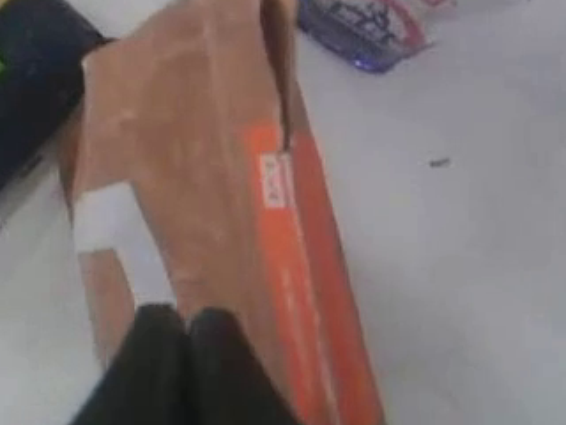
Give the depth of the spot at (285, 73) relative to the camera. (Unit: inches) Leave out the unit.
5.2
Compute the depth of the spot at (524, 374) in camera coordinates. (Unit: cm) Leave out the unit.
32.2
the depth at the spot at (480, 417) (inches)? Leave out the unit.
12.5
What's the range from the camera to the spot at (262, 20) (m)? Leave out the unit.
0.133
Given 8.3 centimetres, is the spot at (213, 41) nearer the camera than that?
nope
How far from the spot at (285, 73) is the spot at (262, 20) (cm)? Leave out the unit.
0.9
